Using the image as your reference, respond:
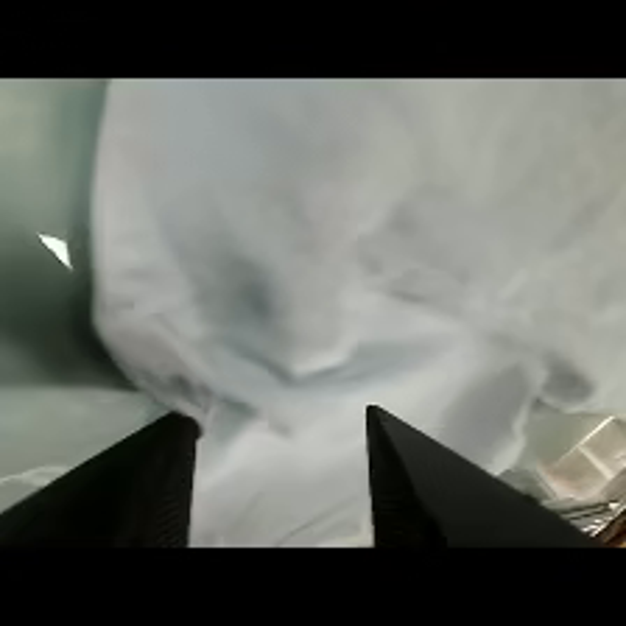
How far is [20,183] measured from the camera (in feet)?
0.37

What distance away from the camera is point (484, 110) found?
160 millimetres

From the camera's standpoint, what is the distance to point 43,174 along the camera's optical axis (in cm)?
11.3

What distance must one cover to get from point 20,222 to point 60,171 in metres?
0.01

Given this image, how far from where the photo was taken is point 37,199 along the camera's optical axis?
11.6cm

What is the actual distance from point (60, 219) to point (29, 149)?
0.049 feet

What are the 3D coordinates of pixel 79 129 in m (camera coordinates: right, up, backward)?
(-0.035, 0.032, -0.110)

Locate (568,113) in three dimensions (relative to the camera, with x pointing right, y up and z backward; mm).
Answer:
(73, 56, -177)

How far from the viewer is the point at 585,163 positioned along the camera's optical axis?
199 millimetres

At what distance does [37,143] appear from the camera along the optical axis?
0.11m

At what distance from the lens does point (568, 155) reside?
191 millimetres

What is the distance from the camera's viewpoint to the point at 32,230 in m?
0.12

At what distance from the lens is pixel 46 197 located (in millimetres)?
116

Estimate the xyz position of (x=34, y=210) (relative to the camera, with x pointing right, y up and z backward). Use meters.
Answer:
(-0.045, 0.020, -0.117)
